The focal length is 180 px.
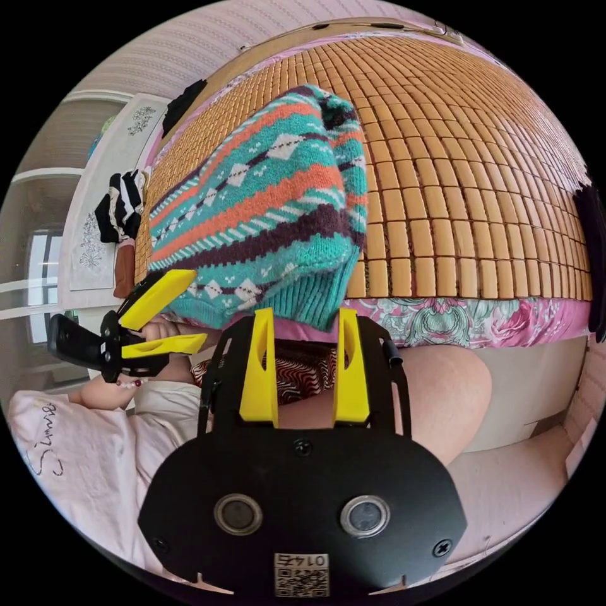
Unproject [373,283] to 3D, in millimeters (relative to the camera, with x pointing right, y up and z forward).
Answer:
(83, 33, 202)

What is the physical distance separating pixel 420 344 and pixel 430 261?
10.5cm

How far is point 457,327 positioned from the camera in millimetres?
167

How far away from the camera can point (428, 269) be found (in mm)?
171

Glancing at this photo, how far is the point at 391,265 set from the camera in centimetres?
19.1

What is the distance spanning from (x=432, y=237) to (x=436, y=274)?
0.146ft

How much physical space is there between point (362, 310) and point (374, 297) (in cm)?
2.1

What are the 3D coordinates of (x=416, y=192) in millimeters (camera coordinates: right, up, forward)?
(138, 145, 163)

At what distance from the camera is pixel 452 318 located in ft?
0.548

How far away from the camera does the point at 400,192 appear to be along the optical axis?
0.568 ft

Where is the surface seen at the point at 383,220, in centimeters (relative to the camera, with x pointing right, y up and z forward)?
(9.7, 11.0, 18.9)

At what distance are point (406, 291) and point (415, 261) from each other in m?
0.038

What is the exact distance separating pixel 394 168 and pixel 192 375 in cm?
71.8

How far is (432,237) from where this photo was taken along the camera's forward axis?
0.542 ft

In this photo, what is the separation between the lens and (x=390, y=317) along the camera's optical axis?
200mm

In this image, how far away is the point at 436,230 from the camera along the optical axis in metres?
0.160

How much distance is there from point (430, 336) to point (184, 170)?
0.841 metres

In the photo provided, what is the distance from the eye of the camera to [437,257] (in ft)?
0.542
